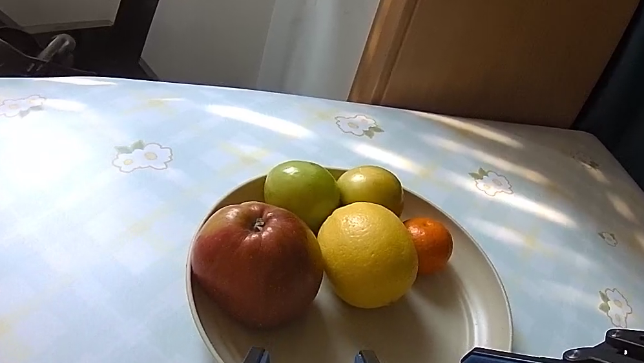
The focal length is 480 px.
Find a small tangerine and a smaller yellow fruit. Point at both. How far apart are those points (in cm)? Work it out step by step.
Small tangerine: at (429, 244), depth ≈ 29.1 cm
Smaller yellow fruit: at (371, 187), depth ≈ 29.1 cm
Gap in the image plane ≈ 5.0 cm
Depth gap = 29.1 − 29.1 = 0.0 cm
Distance = √(gap in the image plane² + depth gap²) = √(5.0² + 0.0²) = 5.0 cm
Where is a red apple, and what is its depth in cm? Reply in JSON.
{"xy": [257, 261], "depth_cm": 22.4}
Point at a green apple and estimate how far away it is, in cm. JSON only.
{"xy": [302, 190], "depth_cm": 28.0}
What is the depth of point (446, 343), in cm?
27.7
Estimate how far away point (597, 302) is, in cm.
34.0
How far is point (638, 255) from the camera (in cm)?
40.5
